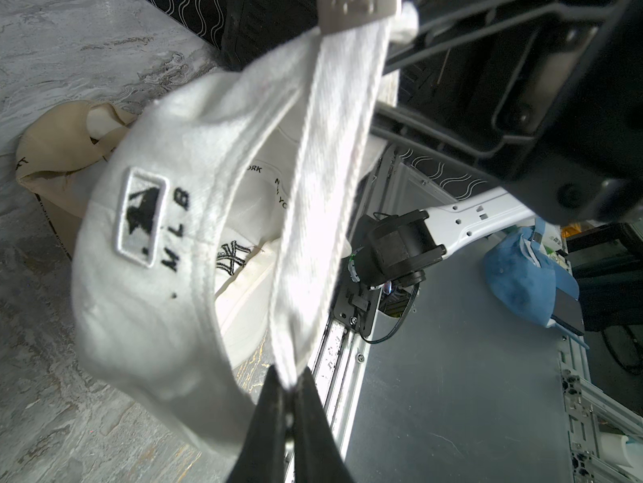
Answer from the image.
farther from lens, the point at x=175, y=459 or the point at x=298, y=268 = point at x=175, y=459
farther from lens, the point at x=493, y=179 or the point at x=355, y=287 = point at x=355, y=287
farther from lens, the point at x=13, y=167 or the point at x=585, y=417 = point at x=585, y=417
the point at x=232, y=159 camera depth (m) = 0.087
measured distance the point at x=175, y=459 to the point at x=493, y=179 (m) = 0.372
